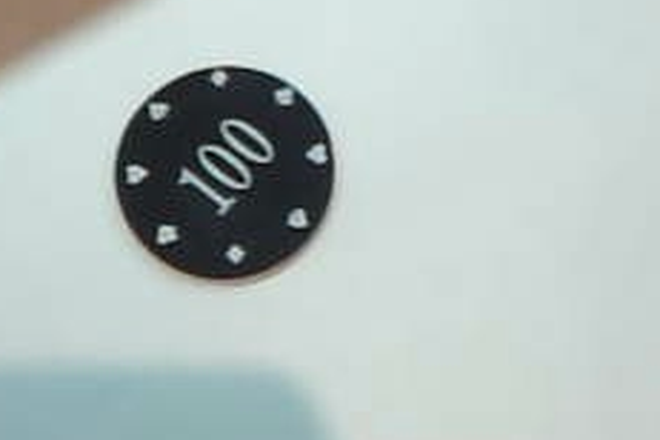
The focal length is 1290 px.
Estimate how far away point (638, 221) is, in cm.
22.6
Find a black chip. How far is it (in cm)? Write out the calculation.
Location: (227, 152)
Opposite edges: (148, 248), (302, 95)
Size in pixels = √((302 − 148)² + (248 − 95)²) = 217 px
Actual size ≈ 3.8 cm
Distance = focal length × actual size ÷ size in pixels = 1290 × 3.8 ÷ 217 = 22.6 cm
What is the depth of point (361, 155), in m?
0.230
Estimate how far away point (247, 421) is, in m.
0.213
